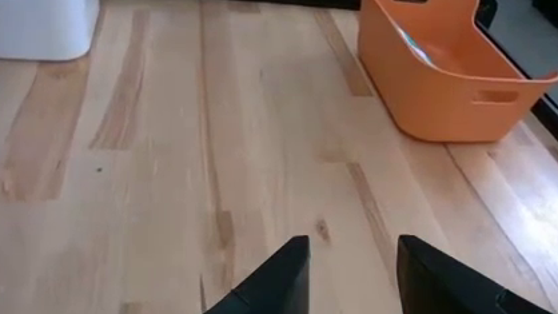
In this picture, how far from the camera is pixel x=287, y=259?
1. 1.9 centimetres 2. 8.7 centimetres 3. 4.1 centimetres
2. 8.7 centimetres
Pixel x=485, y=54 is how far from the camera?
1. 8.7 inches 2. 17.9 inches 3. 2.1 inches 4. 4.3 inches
2. 17.9 inches
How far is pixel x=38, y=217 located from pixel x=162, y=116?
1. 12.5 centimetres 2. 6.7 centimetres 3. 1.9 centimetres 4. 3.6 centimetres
1. 12.5 centimetres
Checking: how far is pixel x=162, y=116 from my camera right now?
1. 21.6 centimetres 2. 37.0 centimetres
2. 37.0 centimetres
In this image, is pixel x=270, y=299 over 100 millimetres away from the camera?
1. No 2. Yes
1. No
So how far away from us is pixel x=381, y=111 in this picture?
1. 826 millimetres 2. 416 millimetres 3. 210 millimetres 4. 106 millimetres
2. 416 millimetres
